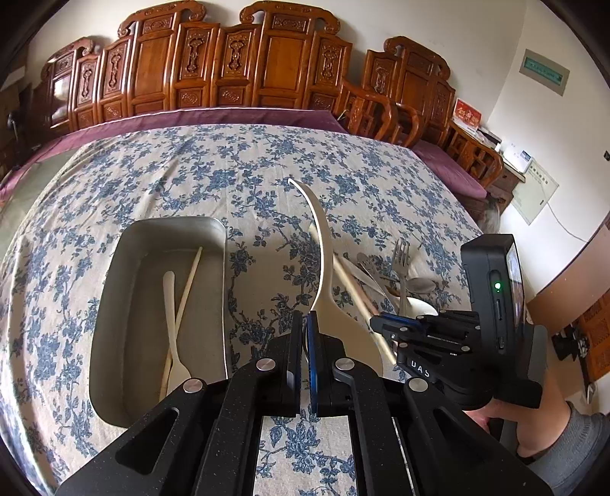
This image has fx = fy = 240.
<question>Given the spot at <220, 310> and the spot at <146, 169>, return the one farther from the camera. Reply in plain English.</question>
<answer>Between the spot at <220, 310> and the spot at <146, 169>, the more distant from the lens is the spot at <146, 169>.</answer>
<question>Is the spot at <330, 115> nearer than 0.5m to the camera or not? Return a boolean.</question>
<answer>False</answer>
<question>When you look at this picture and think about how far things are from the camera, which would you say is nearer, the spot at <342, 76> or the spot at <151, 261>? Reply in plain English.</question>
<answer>Looking at the spot at <342, 76> and the spot at <151, 261>, what sits nearer the lens is the spot at <151, 261>.</answer>
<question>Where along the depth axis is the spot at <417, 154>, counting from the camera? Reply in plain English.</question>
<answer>From the lens, the spot at <417, 154> is about 0.914m away.</answer>
